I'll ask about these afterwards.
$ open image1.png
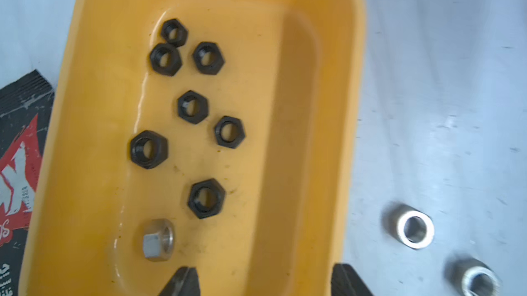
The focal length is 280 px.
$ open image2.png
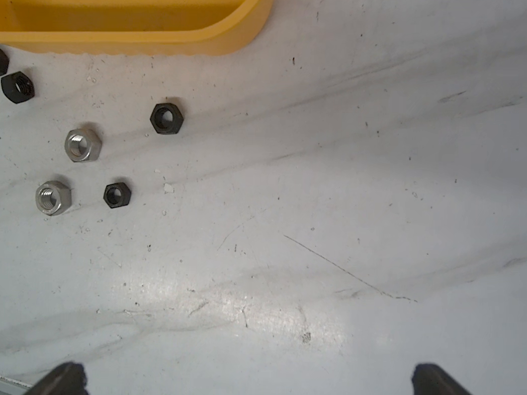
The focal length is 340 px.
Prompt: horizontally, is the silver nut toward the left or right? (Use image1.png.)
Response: Left.

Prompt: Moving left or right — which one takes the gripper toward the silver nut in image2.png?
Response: Left.

